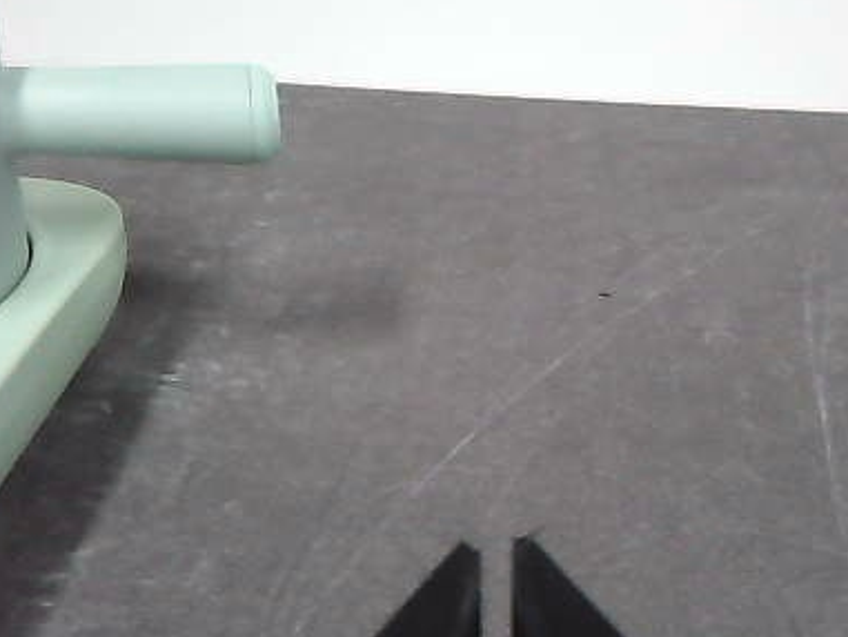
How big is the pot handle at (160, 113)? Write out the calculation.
Physical span: about 8.0 cm
Opposite edges: (3, 113), (277, 113)
Span in the image = 277 - 3 = 274 px
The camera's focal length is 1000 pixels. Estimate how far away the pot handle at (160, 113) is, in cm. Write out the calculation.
Depth = focal length * physical span / span in the image = 1000 * 8.0 / 274 = 29.2 cm
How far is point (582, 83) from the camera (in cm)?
71.4
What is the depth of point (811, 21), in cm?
69.1
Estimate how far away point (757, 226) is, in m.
0.54
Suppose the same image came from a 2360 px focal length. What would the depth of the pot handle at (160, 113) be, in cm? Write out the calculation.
Depth = focal length * physical span / span in the image = 2360 * 8.0 / 274 = 68.9 cm
